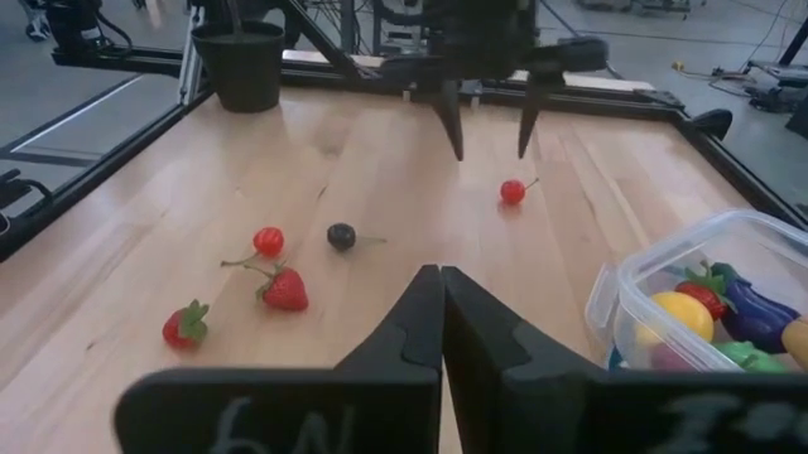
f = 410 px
Estimate the offset from the camera to the purple eggplant in cm, expressed along x right, y down, z forward. (24.3, 6.7, 28.0)
Locate the produce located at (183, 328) in 3D relative to the camera. Output x, y, z in cm, where the axes are x right, y down, z forward. (-14.8, 6.9, 27.5)
